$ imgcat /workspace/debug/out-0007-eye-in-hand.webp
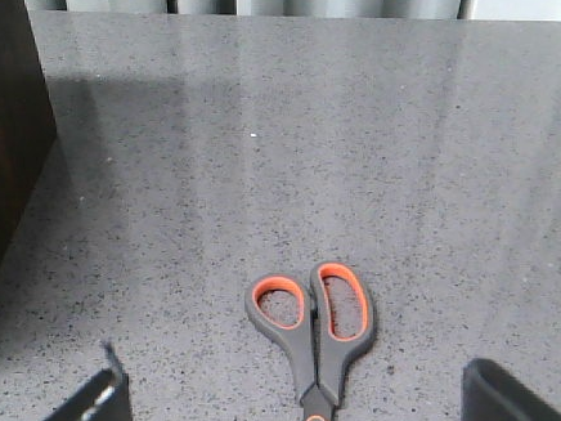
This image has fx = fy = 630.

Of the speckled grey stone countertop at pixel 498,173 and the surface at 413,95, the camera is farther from the surface at 413,95.
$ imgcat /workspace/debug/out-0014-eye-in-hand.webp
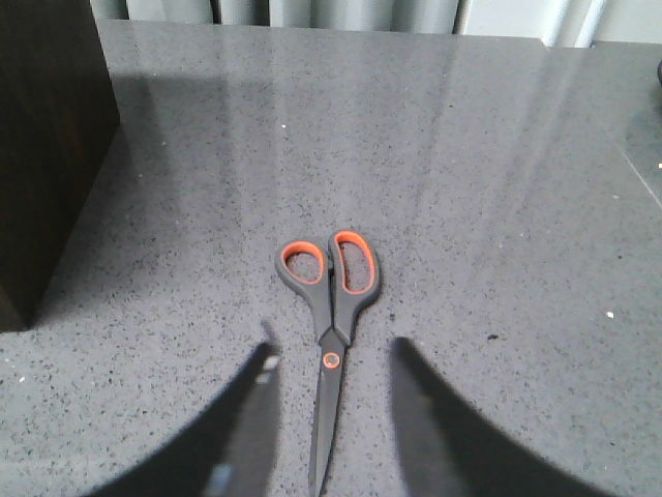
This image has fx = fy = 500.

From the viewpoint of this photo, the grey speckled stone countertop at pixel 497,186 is 46.7 centimeters away.
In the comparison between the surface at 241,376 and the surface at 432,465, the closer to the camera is the surface at 432,465.
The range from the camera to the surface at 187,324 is 33.9 centimeters.
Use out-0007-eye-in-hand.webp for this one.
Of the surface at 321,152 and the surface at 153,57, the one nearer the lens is the surface at 321,152.
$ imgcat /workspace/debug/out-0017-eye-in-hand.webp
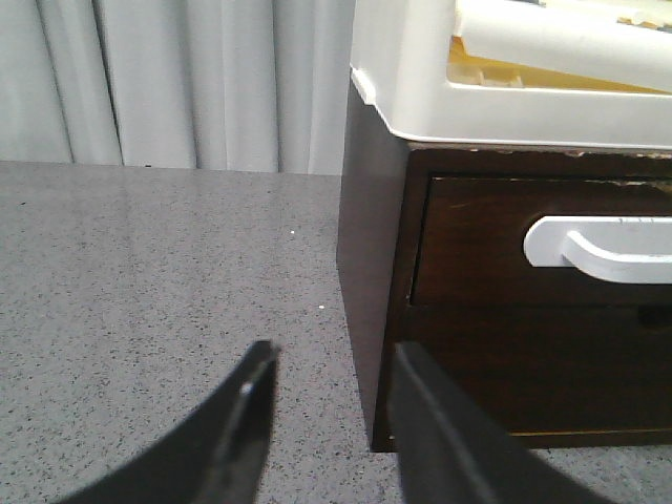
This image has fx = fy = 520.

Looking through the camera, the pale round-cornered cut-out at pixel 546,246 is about 27.8 centimeters away.
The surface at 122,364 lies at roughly 40.3 centimeters from the camera.
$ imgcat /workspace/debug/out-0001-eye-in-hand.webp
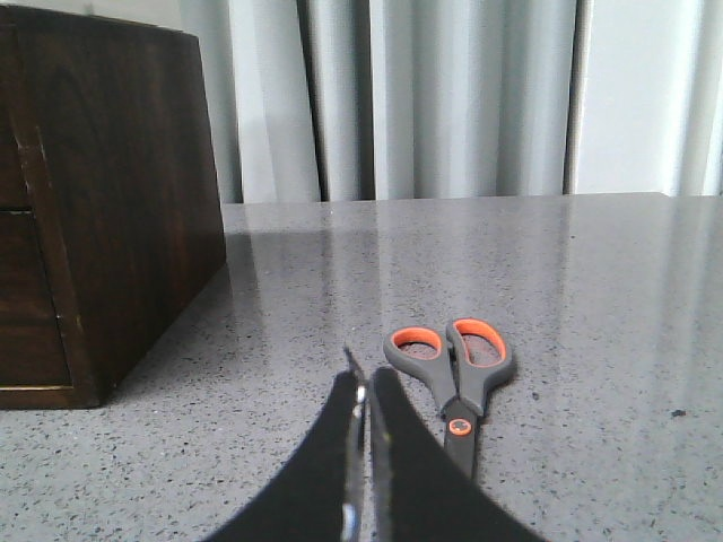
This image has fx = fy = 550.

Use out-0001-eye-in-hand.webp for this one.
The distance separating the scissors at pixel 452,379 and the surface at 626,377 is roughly 10.1 centimeters.
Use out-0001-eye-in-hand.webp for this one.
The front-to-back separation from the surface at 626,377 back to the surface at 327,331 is 7.0 centimeters.
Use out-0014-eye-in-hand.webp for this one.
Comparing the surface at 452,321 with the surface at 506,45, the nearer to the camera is the surface at 452,321.
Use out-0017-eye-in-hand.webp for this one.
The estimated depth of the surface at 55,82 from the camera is 71.2 centimeters.
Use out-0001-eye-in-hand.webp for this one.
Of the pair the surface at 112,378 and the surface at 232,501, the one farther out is the surface at 112,378.
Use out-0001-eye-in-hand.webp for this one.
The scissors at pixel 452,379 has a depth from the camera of 30.2 centimeters.
